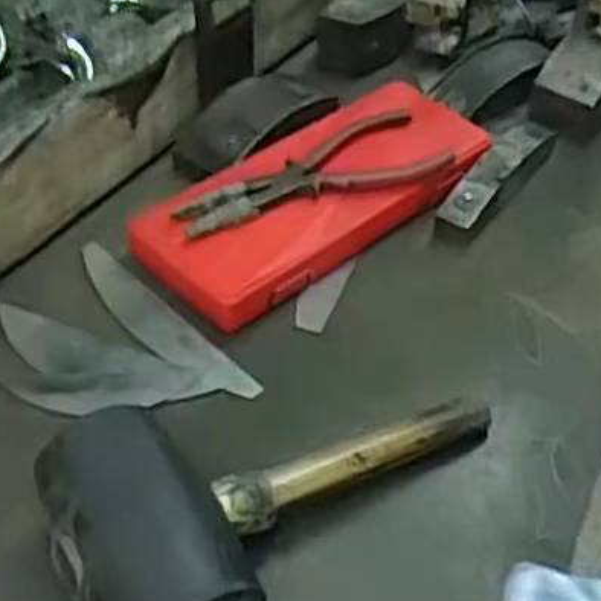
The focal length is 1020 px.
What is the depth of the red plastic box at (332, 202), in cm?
68.1
